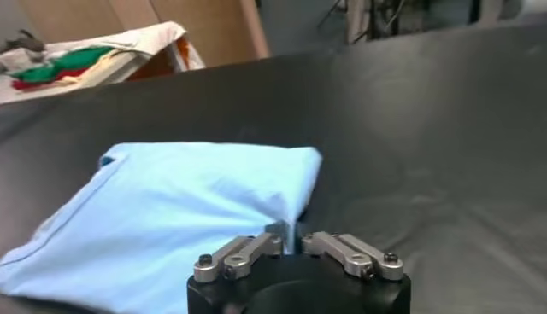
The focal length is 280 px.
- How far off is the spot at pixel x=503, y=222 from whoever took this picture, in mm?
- 203 mm
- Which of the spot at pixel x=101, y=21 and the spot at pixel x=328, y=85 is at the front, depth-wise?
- The spot at pixel x=328, y=85
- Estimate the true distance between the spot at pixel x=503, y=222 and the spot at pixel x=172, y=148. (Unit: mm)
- 327 mm
